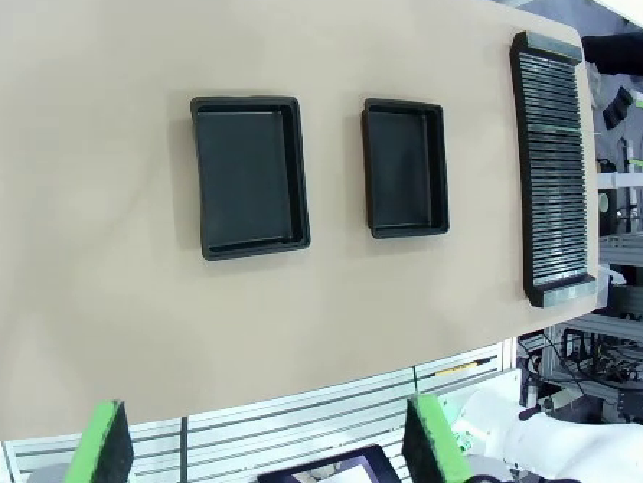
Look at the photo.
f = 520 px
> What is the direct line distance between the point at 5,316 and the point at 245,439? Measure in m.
0.448 m.
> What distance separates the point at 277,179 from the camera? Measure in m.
0.650 m.
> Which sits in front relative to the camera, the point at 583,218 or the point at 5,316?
The point at 5,316.
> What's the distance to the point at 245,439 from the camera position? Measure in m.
0.800 m.
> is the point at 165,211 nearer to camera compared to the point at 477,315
Yes.
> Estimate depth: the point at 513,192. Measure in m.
0.859 m.
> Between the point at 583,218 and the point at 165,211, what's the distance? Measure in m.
0.779 m.
